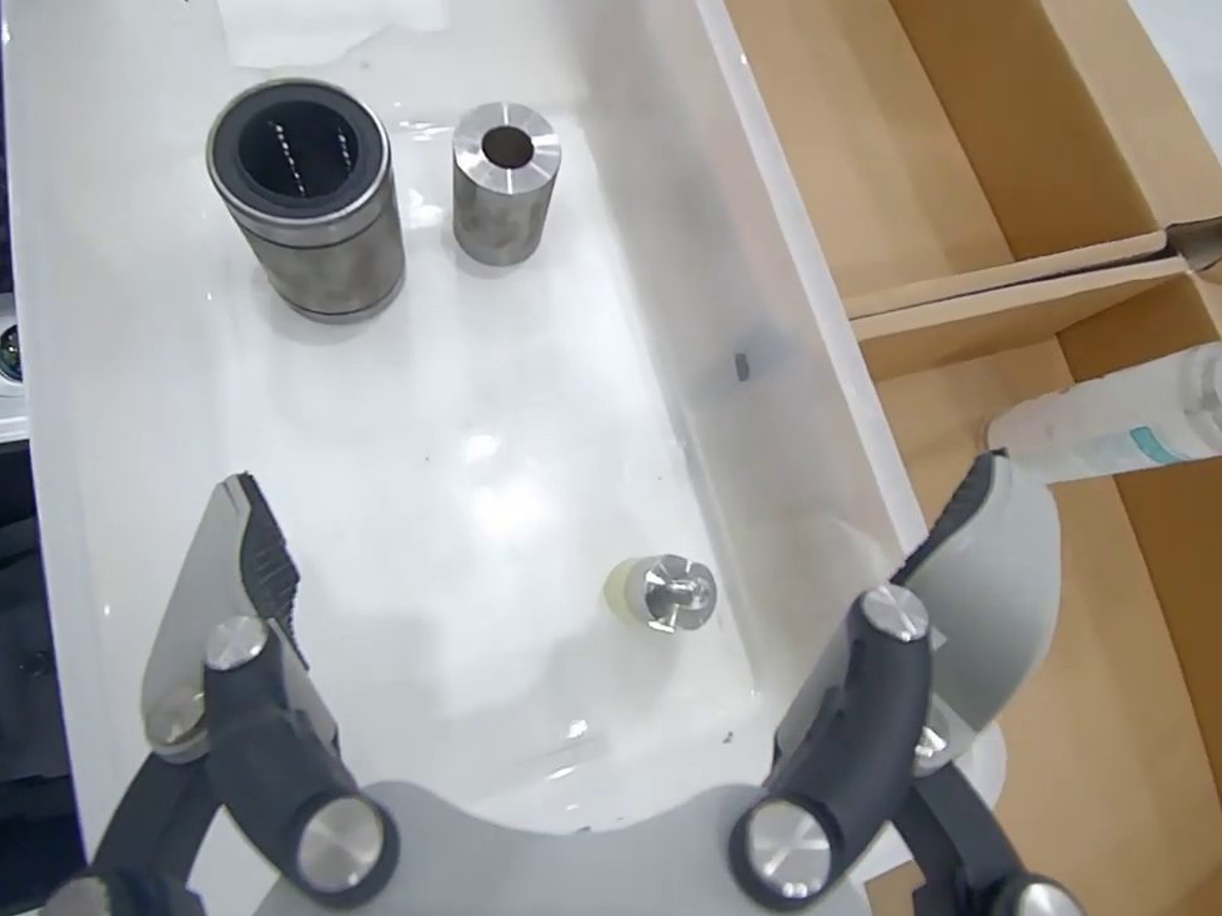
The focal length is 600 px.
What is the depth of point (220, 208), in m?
0.237
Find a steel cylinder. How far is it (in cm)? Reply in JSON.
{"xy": [502, 180], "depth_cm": 20.6}
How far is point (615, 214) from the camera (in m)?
0.268
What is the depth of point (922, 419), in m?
0.276
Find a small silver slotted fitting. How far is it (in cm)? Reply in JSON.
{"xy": [662, 595], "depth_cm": 19.2}
